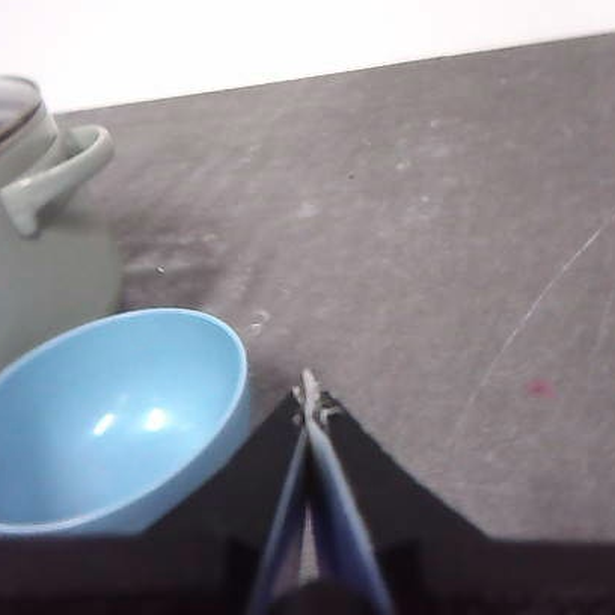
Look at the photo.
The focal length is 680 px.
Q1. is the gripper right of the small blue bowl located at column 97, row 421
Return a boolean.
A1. True

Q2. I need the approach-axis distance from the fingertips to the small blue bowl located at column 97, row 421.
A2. The along-axis distance from the fingertips to the small blue bowl located at column 97, row 421 works out to 0.156 metres.

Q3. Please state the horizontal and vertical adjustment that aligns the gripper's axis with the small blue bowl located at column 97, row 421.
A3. The in-plane displacement from the gripper axis to the small blue bowl located at column 97, row 421 amounts to 0.099 metres left and 0.106 metres down.

